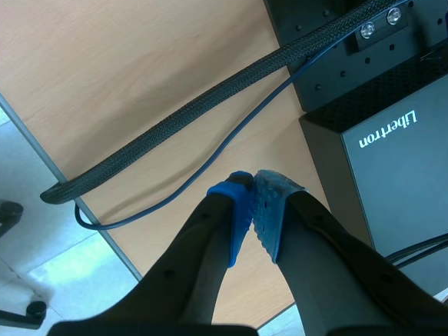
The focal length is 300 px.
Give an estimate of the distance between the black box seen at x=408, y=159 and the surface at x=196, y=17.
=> ~9.0in
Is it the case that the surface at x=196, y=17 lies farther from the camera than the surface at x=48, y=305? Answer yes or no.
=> no
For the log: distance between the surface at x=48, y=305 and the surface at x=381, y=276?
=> ~51.9in
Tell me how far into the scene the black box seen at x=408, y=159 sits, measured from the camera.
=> ~10.9in
